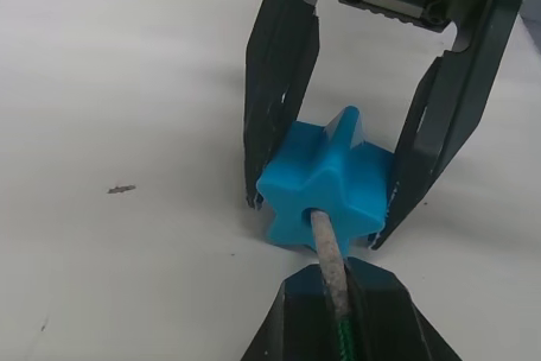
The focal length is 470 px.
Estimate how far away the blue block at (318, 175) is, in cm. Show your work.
Real span ~ 3.1 cm
Edge pixels: (266, 168), (387, 185)
Apparent span = sqrt((387 - 266)**2 + (185 - 168)**2) = 122 px
Depth = focal length * real span / apparent span = 470 * 3.1 / 122 = 11.9 cm
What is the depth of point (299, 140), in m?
0.13
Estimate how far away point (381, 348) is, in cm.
6.5
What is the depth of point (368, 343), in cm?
6.7
